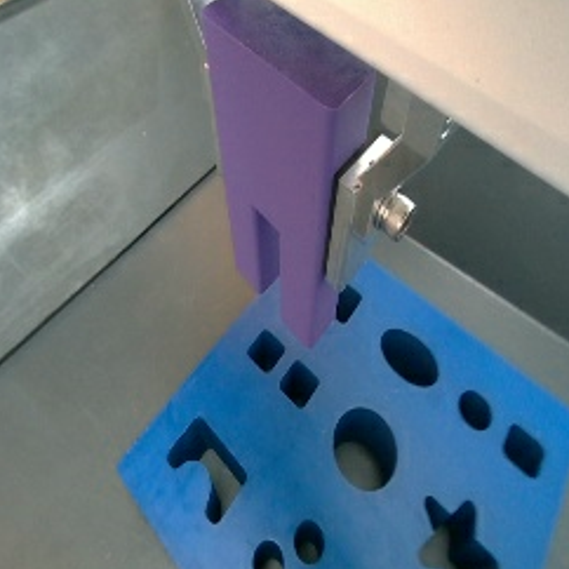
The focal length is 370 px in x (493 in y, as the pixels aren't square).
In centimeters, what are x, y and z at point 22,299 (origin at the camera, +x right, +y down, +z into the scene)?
(-25.5, 1.1, 34.4)

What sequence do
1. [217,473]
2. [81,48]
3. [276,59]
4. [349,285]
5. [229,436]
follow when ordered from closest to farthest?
1. [276,59]
2. [229,436]
3. [217,473]
4. [349,285]
5. [81,48]

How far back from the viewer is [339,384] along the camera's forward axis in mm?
272

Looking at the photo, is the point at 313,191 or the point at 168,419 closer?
the point at 313,191

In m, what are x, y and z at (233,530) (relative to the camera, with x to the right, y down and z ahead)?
(-0.031, 0.115, 0.227)

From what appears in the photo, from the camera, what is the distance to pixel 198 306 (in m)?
0.37

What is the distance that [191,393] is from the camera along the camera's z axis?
0.885ft

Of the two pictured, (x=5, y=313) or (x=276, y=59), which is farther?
(x=5, y=313)

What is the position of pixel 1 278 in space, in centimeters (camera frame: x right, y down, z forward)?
(-26.9, -0.4, 33.5)

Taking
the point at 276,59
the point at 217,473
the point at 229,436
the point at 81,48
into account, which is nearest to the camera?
the point at 276,59

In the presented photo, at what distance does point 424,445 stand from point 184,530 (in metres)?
0.16

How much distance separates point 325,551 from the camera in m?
0.22

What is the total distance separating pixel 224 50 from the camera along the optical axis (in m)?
0.12

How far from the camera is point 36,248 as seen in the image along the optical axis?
1.155 ft

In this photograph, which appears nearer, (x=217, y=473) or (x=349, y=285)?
(x=217, y=473)

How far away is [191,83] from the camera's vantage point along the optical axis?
0.45m

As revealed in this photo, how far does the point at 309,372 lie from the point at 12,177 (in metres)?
0.32

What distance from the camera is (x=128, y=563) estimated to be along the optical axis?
10.30 inches

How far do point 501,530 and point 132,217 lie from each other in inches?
15.30

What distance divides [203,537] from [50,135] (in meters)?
0.33

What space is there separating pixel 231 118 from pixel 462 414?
249 mm

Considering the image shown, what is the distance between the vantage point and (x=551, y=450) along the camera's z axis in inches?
9.83

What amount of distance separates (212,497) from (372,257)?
0.24 m
